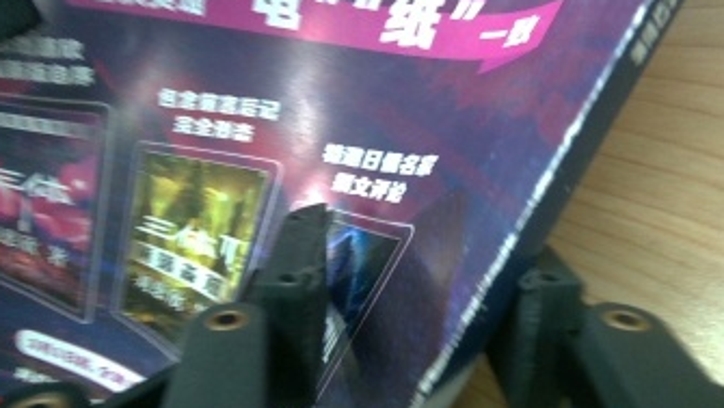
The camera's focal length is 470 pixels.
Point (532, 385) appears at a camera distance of 7 centimeters.
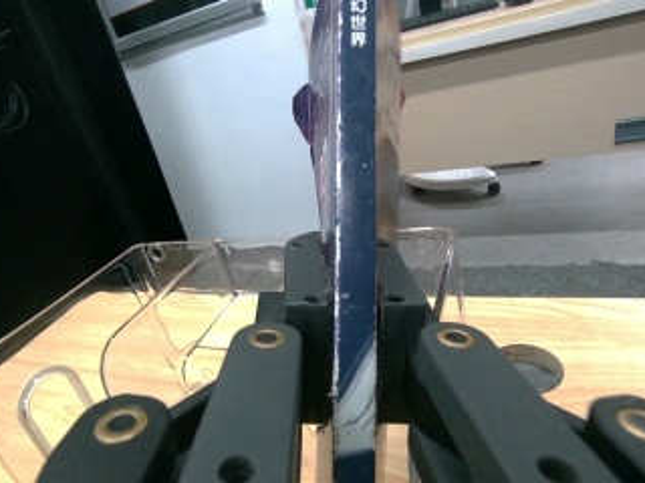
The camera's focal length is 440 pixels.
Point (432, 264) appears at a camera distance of 25 centimeters.
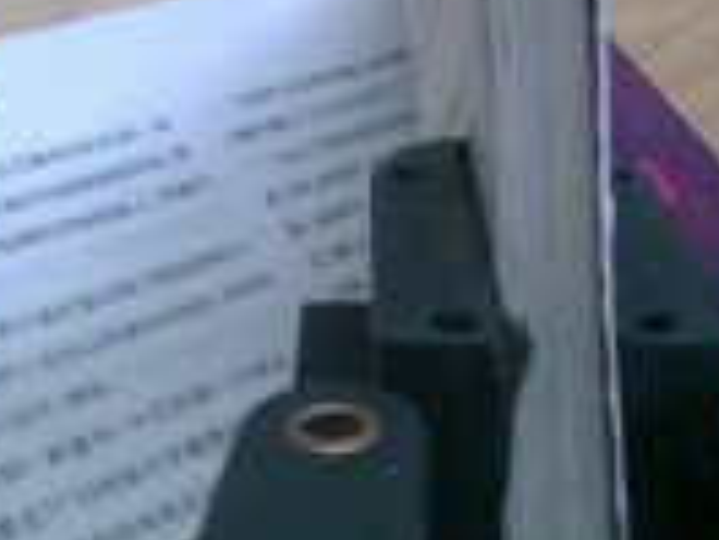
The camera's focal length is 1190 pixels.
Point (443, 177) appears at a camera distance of 10 centimeters.
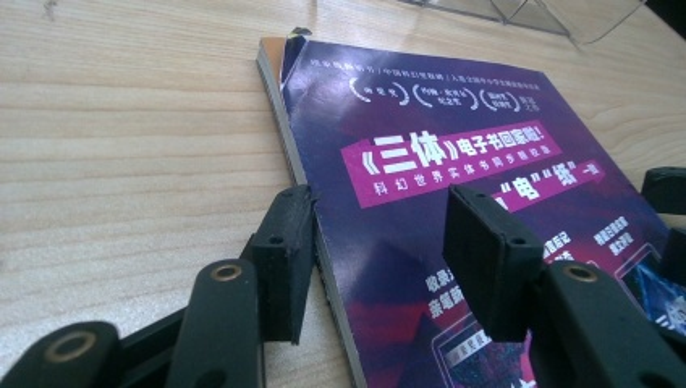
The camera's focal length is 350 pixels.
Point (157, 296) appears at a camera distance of 9 centimeters.
